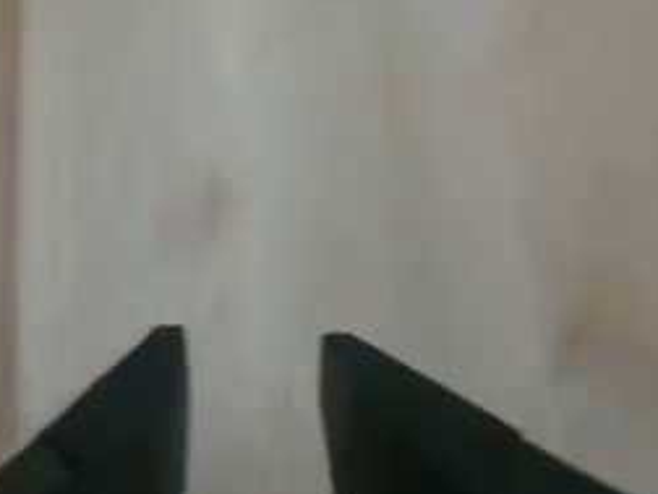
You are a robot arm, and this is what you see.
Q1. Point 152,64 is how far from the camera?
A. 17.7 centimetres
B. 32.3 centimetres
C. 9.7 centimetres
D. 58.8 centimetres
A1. A

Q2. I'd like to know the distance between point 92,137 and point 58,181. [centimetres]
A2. 1.2 centimetres

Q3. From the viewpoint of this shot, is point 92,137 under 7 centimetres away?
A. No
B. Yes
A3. A

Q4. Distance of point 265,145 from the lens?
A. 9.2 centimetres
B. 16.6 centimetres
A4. B

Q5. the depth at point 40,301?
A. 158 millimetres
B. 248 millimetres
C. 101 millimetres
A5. A

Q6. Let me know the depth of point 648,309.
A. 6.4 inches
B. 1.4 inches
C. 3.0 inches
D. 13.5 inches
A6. A

